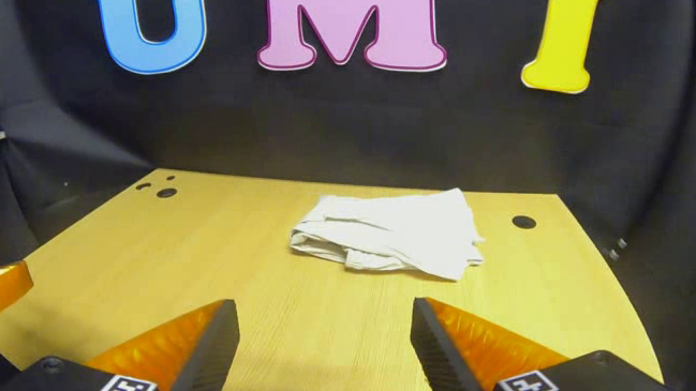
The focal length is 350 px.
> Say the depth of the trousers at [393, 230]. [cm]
59.4 centimeters
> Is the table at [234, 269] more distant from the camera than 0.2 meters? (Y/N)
Y
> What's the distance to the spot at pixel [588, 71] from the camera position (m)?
0.530 meters
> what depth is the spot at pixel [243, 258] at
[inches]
23.2 inches
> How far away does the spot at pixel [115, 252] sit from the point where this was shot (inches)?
22.5 inches
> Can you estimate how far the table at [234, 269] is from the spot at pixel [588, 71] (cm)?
80.9 centimeters
